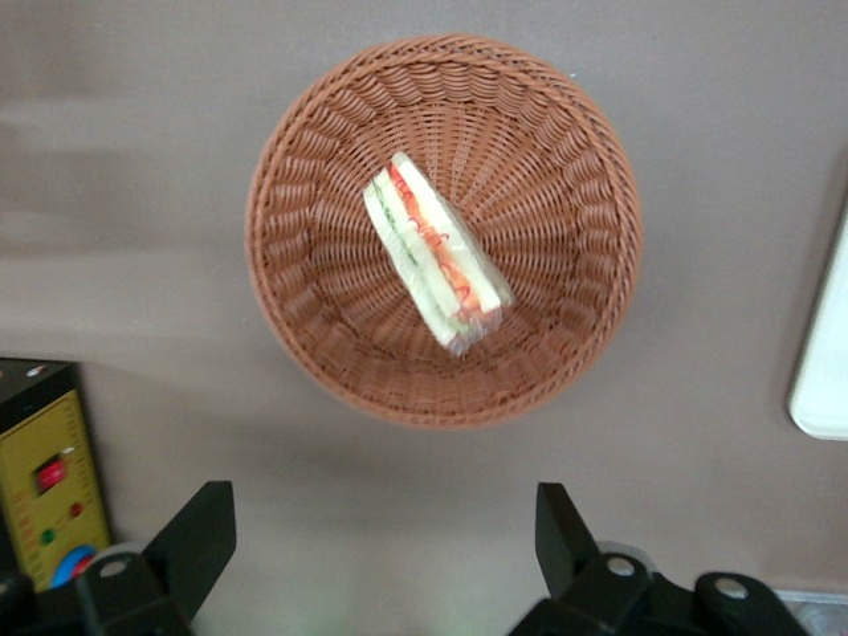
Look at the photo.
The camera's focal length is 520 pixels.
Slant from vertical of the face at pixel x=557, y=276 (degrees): 86
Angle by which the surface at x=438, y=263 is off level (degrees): 41
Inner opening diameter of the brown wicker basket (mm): 274
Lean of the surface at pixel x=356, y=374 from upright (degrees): 32
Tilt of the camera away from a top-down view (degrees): 19
